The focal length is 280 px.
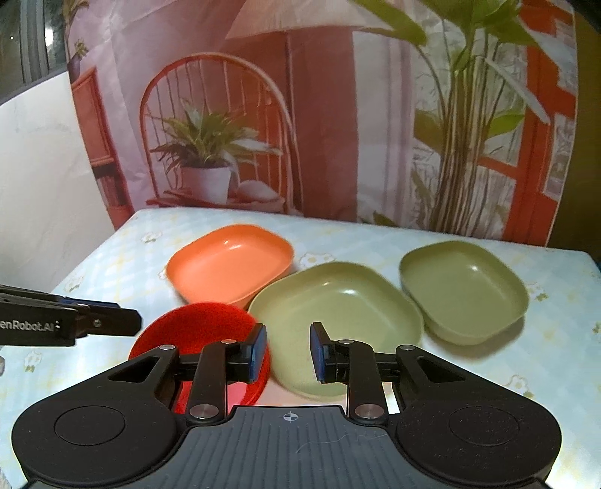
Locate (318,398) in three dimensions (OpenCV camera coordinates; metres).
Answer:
(0.024, 0.108, 0.205)

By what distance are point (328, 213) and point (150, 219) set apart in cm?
36.9

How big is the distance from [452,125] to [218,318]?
0.423 metres

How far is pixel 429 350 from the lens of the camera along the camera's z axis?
0.783ft

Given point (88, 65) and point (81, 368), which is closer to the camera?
point (81, 368)

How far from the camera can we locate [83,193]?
843 millimetres

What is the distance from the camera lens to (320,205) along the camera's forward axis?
1.787 feet

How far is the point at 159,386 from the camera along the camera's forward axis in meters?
0.064

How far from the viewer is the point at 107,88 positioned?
0.520 m

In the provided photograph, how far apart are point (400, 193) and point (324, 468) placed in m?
0.483

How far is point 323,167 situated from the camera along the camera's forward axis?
19.28 inches

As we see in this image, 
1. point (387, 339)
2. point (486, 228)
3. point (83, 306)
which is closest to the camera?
point (83, 306)

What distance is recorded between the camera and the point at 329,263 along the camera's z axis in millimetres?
309

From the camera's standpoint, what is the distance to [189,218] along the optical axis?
20.21 inches

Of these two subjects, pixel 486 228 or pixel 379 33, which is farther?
pixel 486 228

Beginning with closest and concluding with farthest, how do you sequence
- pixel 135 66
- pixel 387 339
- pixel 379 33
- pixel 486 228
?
pixel 387 339 → pixel 379 33 → pixel 486 228 → pixel 135 66

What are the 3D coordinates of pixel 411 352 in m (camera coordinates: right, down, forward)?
(0.040, 0.029, 0.083)

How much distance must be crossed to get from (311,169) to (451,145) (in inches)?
10.07

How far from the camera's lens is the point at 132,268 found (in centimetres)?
39.8

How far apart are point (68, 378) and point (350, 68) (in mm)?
579

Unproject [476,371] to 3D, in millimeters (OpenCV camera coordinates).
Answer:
(176, 102, 207)

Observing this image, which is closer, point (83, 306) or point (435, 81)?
point (83, 306)

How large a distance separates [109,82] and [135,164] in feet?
0.837
